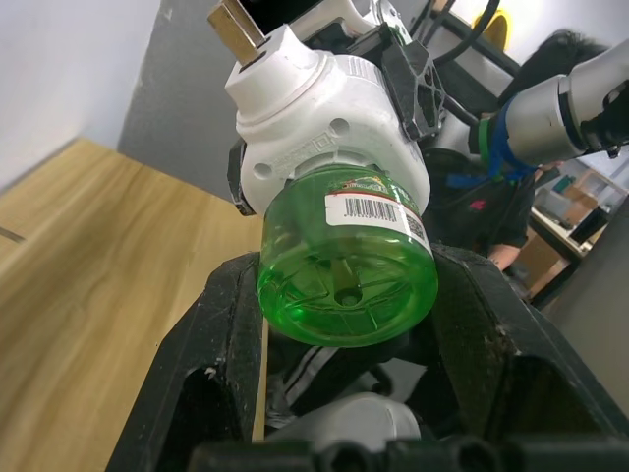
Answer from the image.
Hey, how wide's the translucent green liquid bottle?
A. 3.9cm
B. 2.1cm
A

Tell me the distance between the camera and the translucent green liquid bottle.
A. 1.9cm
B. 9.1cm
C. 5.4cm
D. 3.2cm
B

